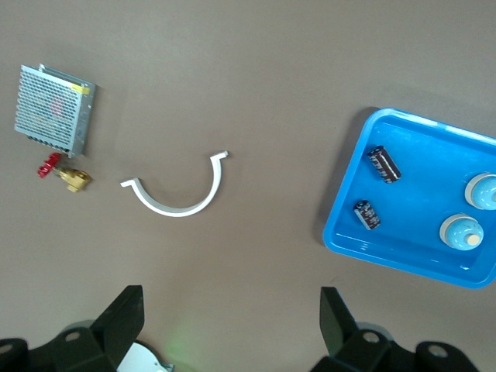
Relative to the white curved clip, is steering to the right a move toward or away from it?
Away from
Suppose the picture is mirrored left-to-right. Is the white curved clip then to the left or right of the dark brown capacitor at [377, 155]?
Right
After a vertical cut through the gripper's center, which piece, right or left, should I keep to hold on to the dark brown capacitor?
Right
